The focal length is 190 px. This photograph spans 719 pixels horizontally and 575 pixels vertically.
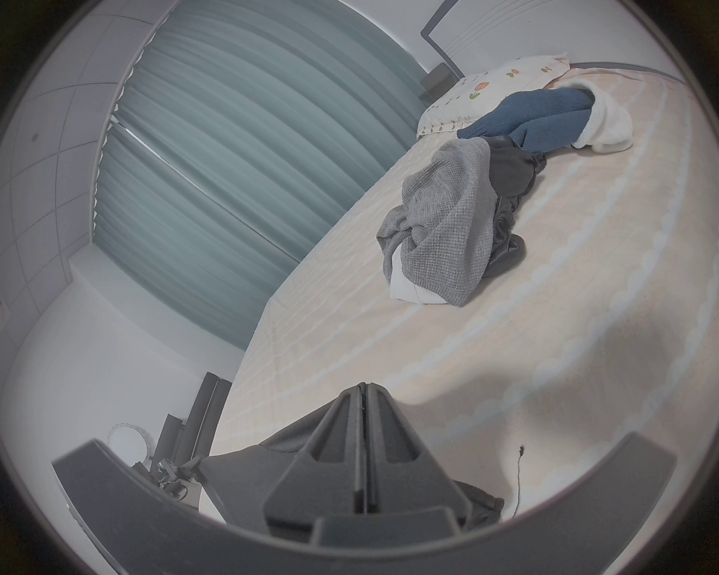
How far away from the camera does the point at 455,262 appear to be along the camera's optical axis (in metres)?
0.177

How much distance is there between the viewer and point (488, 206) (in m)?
0.183

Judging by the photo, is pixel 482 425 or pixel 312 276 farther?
pixel 312 276

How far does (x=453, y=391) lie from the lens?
0.161 meters

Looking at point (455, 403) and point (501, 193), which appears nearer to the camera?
point (455, 403)

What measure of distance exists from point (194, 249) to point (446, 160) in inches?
80.33

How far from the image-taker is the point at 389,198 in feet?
2.051

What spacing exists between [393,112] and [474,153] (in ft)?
4.468

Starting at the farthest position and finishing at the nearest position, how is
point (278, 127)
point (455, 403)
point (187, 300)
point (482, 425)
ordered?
point (187, 300), point (278, 127), point (455, 403), point (482, 425)

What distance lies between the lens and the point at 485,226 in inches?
6.97

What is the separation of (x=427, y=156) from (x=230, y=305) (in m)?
2.158

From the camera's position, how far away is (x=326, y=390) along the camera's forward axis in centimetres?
30.1

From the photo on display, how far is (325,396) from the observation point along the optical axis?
29.3 cm

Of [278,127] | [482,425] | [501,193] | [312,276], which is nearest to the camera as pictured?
[482,425]

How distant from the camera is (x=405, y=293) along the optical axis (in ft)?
0.863

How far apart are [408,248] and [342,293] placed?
279 millimetres

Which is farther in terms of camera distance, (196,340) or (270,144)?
(196,340)

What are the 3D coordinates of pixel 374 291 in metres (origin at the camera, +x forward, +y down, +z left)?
(0.368, 0.007, -0.030)

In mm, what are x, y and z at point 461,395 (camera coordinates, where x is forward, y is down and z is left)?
(153, 99, -95)

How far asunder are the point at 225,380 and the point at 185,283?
1.214m

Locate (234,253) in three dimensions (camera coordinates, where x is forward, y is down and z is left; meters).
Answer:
(1.530, -0.295, 1.103)

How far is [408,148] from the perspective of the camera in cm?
118.9

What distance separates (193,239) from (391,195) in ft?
5.782
